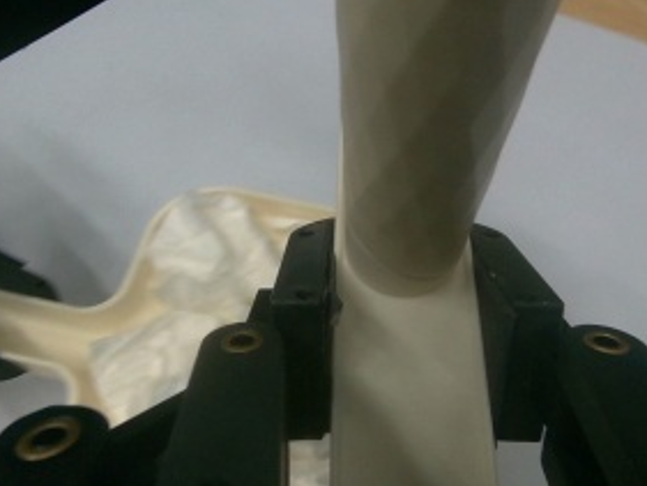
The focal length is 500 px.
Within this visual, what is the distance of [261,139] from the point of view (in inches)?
11.78

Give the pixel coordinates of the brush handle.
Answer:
(431, 134)

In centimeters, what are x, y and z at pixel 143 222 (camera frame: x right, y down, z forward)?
(-9.7, -1.1, 27.5)

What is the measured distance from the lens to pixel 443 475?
0.072m

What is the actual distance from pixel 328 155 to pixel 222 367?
0.757 ft

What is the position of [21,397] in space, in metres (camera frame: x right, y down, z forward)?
(-0.134, 0.069, 0.228)

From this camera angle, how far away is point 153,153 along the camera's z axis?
30.2cm

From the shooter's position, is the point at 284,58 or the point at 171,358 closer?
the point at 171,358

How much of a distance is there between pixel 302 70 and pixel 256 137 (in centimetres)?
6.7

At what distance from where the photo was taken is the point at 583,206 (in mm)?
251

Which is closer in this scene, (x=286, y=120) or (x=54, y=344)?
(x=54, y=344)

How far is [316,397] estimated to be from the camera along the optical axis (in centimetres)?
8.0

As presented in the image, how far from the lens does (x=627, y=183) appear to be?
25.6cm

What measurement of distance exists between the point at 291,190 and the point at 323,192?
1.8cm

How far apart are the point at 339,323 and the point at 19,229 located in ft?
0.852

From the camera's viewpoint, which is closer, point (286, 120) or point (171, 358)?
point (171, 358)

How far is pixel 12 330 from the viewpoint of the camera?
21.1cm

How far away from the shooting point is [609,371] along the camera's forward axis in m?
0.063
